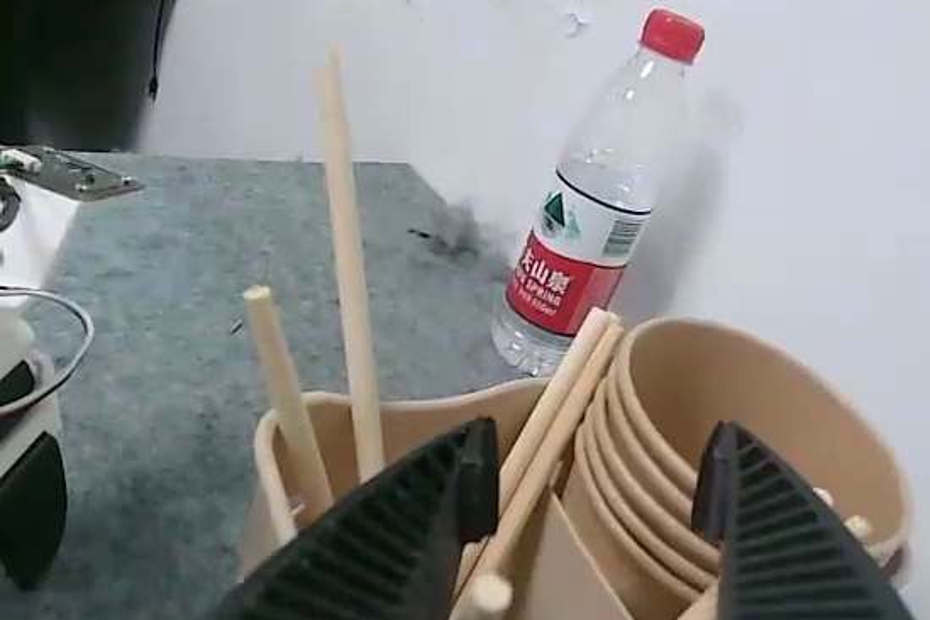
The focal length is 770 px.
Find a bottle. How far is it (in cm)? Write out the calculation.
Position in the image: (593, 215)
Opposite edges: (554, 173), (649, 214)
Size in the image = √((649 - 554)² + (214 - 173)²) = 103 px
Actual size ≈ 5.6 cm
Distance from the camera = focal length × actual size / size in the image = 770 × 5.6 / 103 = 41.9 cm
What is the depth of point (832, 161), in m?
0.395
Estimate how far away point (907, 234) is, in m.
0.375
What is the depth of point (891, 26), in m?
0.369
